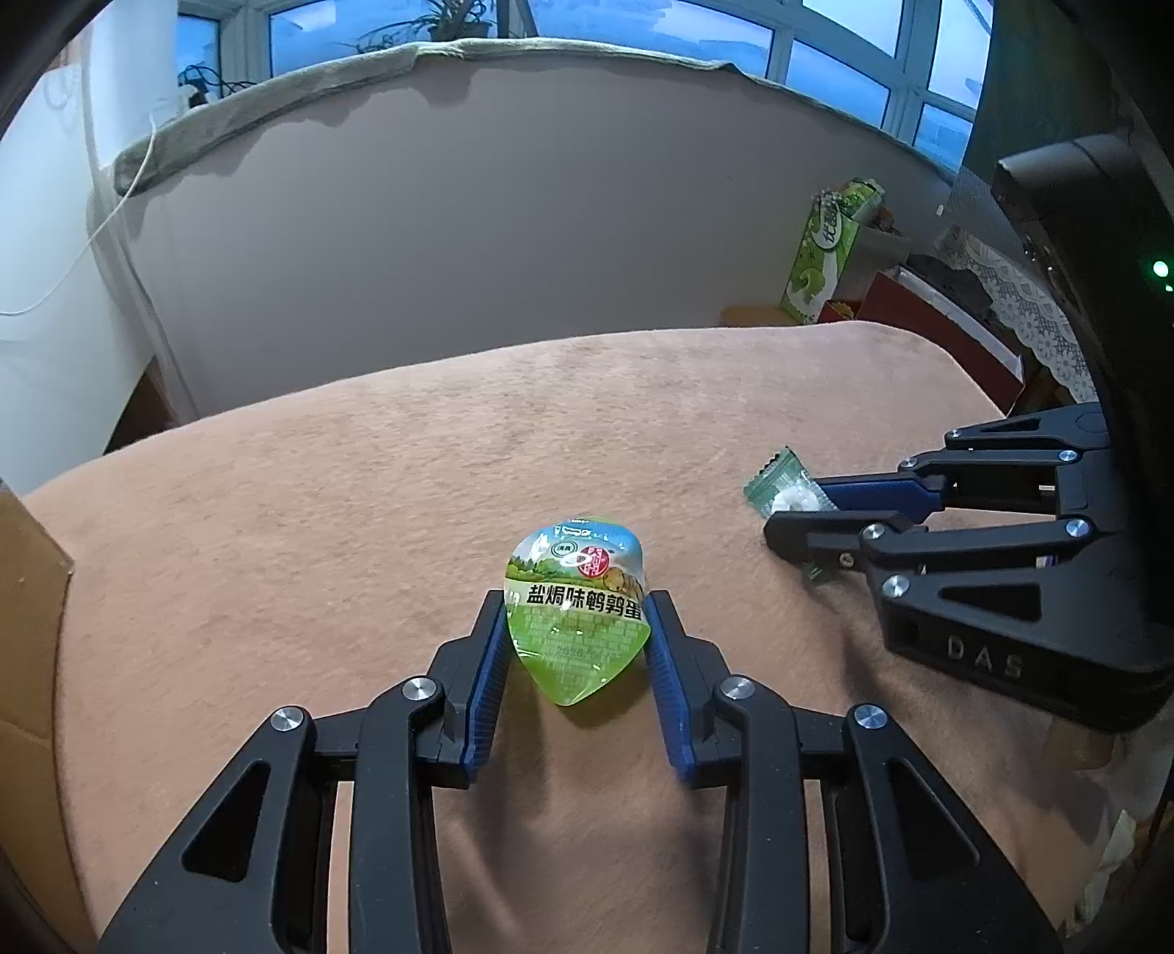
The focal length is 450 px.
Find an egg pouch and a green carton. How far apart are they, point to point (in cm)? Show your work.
Egg pouch: at (579, 616), depth: about 10.3 cm
Green carton: at (825, 253), depth: about 63.4 cm
Difference in the image plane: about 62.3 cm
Depth difference = 63.4 - 10.3 = 53.1 cm
Straight-line distance = sqrt(difference in the image plane^2 + depth difference^2) = sqrt(62.3^2 + 53.1^2) = 81.9 cm
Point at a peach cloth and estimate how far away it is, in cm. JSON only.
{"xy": [366, 514], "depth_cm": 14.9}
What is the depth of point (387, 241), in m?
0.48
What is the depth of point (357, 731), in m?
0.07
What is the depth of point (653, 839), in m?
0.09
